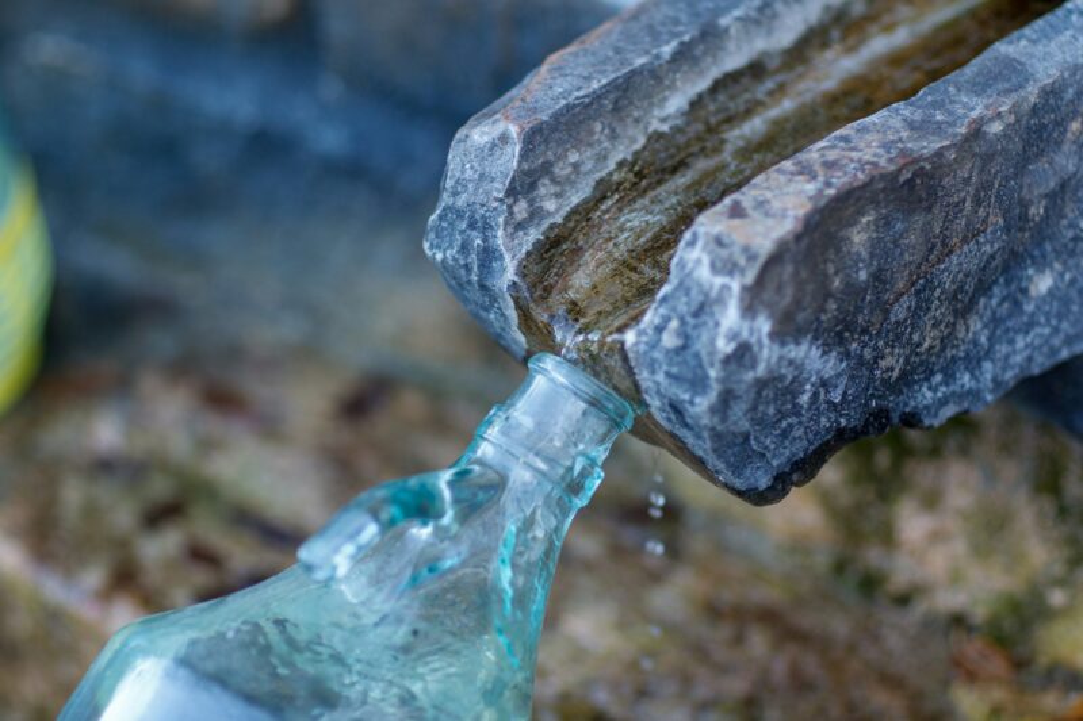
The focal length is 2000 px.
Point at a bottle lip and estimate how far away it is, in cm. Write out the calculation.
Pixel: (585, 388)
Edges: (534, 356), (634, 420)
Apparent span = sqrt((634 - 534)^2 + (420 - 356)^2) = 119 px
Actual span ≈ 3.4 cm
Depth = focal length * actual span / apparent span = 2000 * 3.4 / 119 = 57.1 cm
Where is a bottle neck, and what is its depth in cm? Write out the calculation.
Pixel: (553, 429)
Edges: (460, 461), (630, 406)
Apparent span = sqrt((630 - 460)^2 + (461 - 406)^2) = 179 px
Actual span ≈ 5.1 cm
Depth = focal length * actual span / apparent span = 2000 * 5.1 / 179 = 57.0 cm
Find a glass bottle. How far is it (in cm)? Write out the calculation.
Pixel: (390, 590)
Edges: (65, 720), (630, 424)
Apparent span = sqrt((630 - 65)^2 + (720 - 424)^2) = 638 px
Actual span ≈ 18.2 cm
Depth = focal length * actual span / apparent span = 2000 * 18.2 / 638 = 57.1 cm
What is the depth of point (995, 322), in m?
0.635
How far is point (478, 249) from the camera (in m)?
0.588
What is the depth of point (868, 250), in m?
0.558
